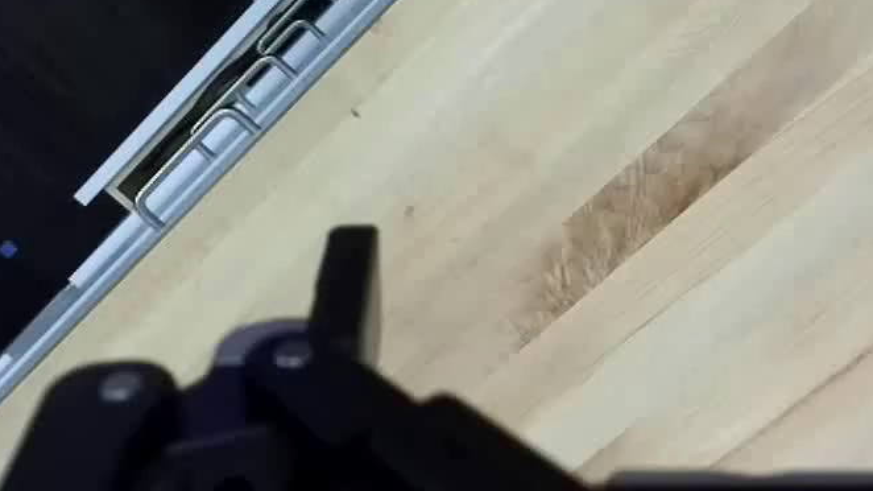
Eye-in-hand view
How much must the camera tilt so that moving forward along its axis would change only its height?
Roughly 24°.

